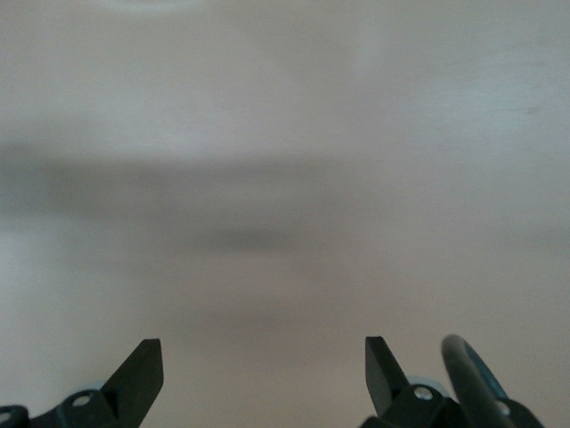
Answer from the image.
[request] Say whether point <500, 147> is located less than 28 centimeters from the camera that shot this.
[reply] no
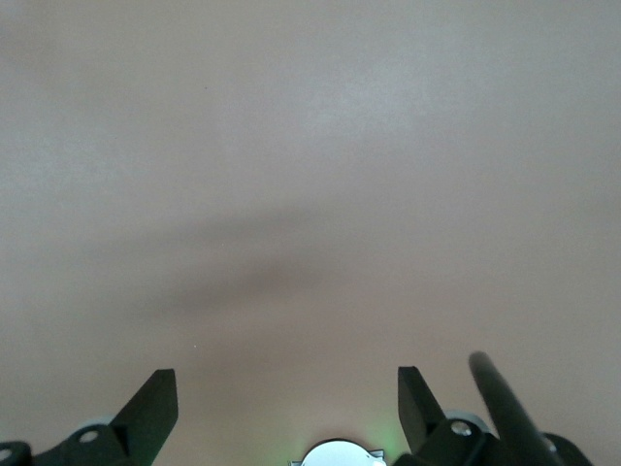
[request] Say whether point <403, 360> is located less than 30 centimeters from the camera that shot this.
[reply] no
